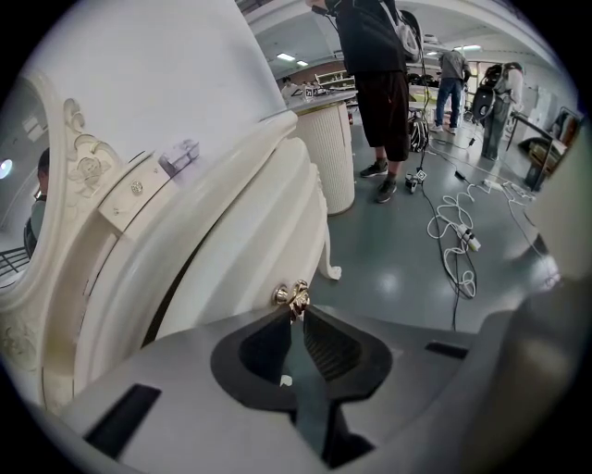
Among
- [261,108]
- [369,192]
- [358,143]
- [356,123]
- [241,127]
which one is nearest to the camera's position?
[241,127]

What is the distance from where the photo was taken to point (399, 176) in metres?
1.09

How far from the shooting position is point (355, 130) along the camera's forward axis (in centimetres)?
208.0

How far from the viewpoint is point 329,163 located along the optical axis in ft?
2.44

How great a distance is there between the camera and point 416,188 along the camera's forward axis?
3.105 feet

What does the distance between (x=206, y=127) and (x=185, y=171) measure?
1.077ft

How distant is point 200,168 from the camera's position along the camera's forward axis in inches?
12.26

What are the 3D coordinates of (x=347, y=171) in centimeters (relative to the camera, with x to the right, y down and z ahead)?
(32.9, -42.0, 81.8)

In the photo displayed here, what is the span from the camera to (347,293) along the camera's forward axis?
0.69 metres

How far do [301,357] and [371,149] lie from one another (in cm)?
220.7

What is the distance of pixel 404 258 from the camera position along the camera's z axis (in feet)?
2.26

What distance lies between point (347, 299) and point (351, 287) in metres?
0.07

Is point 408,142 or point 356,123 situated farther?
point 356,123

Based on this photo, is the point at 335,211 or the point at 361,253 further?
the point at 335,211

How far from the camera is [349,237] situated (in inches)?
35.20

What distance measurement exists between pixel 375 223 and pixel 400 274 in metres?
0.39

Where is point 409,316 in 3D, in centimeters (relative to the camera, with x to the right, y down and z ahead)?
(55.8, 39.1, 51.9)

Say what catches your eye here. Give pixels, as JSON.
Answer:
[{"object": "small gold knob", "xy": [294, 296]}]
